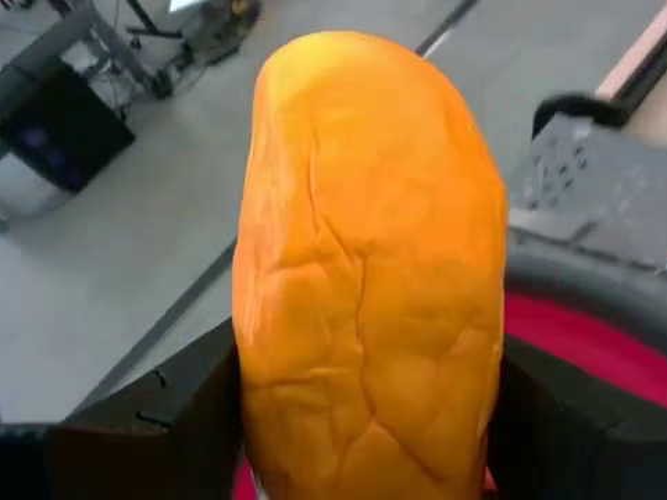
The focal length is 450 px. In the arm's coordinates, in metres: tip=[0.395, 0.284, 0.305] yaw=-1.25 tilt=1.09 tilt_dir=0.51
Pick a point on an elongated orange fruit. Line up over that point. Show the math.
Elongated orange fruit: pixel (367, 264)
Where the gripper would land: (355, 332)
Gap right in the picture ≈ 0.012 m
Gap up in the picture ≈ -0.010 m (as if seen from straight overhead; perspective puts the point's pixel above the landing spot)
Picture right, in the arm's axes = (cos(yaw), sin(yaw)) = (cos(-1.25), sin(-1.25)) = (0.315, -0.949)
Picture up, in the arm's axes = (-sin(yaw), cos(yaw)) = (0.949, 0.315)
Move = gap right × picture right + gap up × picture up = 0.012 × (0.315, -0.949) + (-0.010) × (0.949, 0.315) = (-0.006, -0.015) m
New position = tip + move = (0.395, 0.284) + (-0.006, -0.015) = (0.389, 0.269) m
Distance to move = √((-0.006)² + (-0.015)²) = 0.016 m
Lined up before moving (within 0.02 m)? 0.016 < 0.02, so yes
